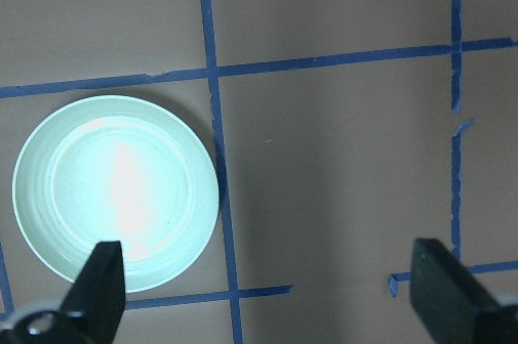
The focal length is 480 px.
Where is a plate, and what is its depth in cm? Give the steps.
Location: (111, 169)
Opposite edges: (15, 173), (218, 210)
Size in the image = √((218 − 15)² + (210 − 173)²) = 206 px
Real size ≈ 19.8 cm
Distance = focal length × real size ÷ size in the image = 480 × 19.8 ÷ 206 = 46.1 cm
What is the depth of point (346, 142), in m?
0.480
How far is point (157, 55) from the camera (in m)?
0.459
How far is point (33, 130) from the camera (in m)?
0.469
